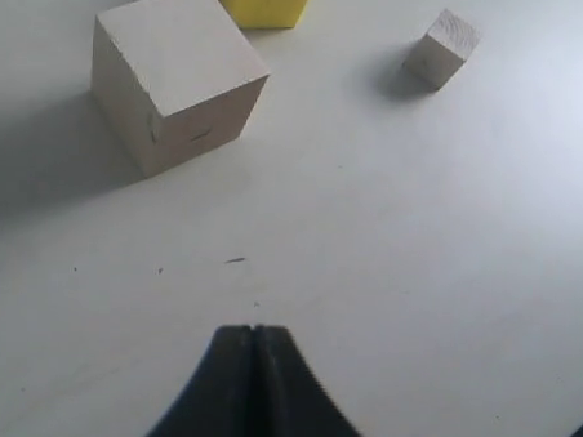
Q: Would cropping away the left half of the photo leave the smallest cube near (450, 40) in it?
A: yes
Q: Would pulling the large pale wooden cube near (178, 77) toward the smallest cube near (450, 40) mean dragging it to the left in the image?
A: no
